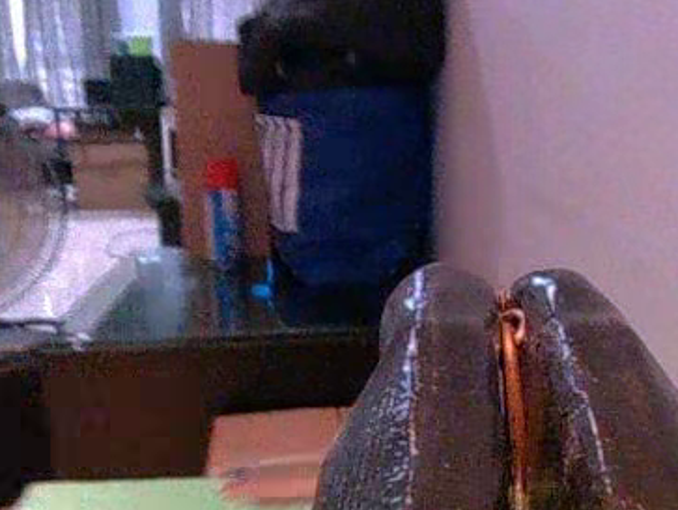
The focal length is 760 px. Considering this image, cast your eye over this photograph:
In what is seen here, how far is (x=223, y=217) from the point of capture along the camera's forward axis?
1.259 metres

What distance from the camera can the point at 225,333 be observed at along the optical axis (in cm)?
96.7

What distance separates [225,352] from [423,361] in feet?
2.937

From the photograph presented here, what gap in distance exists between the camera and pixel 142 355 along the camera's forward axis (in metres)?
0.944

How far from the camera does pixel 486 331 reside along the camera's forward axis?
3.06 inches

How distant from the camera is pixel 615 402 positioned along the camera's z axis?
63mm

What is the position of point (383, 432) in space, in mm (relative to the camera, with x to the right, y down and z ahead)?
(4, 15, 64)

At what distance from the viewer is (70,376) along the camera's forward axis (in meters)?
0.947

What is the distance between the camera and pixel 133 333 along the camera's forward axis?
38.35 inches

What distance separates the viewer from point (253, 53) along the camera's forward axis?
1.120 m

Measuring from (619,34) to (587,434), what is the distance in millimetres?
498

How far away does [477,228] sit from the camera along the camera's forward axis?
88.6 cm

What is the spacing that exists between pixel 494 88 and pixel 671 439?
79.7 cm

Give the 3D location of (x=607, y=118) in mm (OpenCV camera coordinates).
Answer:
(192, -97, 518)

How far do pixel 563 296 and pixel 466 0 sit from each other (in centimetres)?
89.0

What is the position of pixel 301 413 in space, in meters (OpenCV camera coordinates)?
(-0.046, 0.198, 0.951)

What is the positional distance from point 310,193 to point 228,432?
1.278 feet
